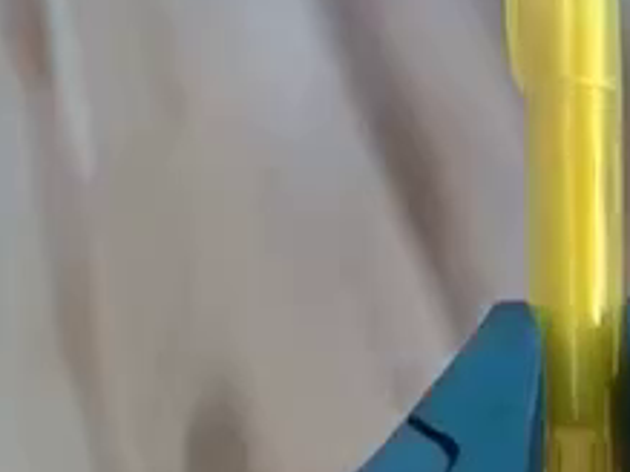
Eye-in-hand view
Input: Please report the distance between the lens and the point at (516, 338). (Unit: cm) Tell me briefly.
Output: The point at (516, 338) lies at roughly 9.2 cm from the camera.
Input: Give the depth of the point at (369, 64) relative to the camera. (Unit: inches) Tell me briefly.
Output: From the viewpoint of this photo, the point at (369, 64) is 11.7 in away.
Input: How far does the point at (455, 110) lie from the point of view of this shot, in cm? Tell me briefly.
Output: In camera coordinates, the point at (455, 110) has a depth of 28.0 cm.
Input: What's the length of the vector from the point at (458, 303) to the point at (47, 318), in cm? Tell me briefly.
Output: Taking depth into account, the point at (458, 303) and the point at (47, 318) are 11.5 cm apart.
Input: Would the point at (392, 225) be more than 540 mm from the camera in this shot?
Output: no
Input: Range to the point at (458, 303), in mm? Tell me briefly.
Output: The point at (458, 303) appears at a camera distance of 249 mm.
